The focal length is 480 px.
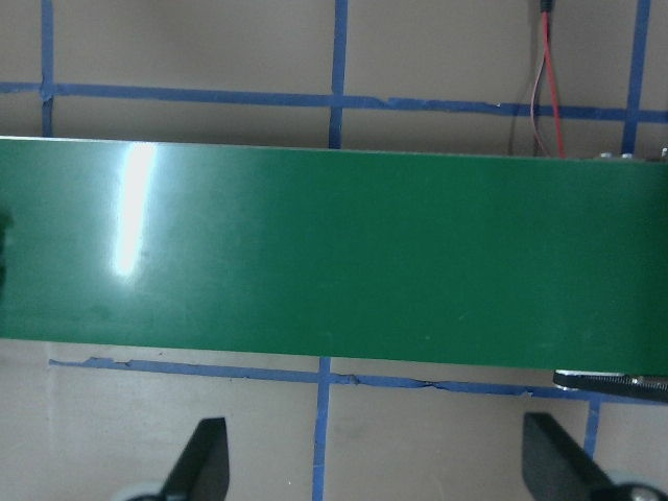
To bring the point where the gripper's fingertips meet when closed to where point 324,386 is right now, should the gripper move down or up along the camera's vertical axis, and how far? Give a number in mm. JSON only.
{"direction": "down", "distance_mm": 63}

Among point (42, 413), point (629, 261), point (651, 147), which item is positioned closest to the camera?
point (629, 261)

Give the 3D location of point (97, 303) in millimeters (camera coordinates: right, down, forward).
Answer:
(-174, 37, 355)

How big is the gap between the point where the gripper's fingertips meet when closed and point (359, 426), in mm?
298

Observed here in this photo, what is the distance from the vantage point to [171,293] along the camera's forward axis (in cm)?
35.1

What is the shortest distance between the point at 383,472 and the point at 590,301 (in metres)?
0.241

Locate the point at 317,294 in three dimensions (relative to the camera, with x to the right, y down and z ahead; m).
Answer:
(-0.012, 0.030, 0.346)

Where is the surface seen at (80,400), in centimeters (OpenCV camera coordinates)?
(-23.6, 13.7, 44.8)

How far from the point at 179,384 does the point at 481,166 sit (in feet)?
1.053

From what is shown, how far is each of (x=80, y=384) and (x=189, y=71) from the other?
0.298 m

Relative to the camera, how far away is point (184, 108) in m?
0.402

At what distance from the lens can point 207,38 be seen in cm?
39.3

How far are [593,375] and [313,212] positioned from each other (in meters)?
0.248

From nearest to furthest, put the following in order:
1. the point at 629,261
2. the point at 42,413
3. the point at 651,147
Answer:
the point at 629,261 → the point at 651,147 → the point at 42,413

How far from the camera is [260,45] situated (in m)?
0.391

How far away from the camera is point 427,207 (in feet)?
1.100

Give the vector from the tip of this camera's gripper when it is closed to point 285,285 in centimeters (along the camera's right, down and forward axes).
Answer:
(-4.8, -3.4, 18.6)

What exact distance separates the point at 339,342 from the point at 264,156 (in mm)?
143

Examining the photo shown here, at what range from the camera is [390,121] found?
15.60 inches

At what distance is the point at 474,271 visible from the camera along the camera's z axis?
33.9 centimetres

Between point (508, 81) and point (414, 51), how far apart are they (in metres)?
0.079

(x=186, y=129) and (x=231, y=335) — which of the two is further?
(x=186, y=129)

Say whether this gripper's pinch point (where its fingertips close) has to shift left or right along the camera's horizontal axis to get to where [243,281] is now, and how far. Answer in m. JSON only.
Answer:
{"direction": "left", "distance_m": 0.078}

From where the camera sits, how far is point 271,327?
350mm

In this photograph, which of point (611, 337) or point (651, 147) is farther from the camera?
point (651, 147)

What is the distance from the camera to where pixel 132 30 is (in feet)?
1.293
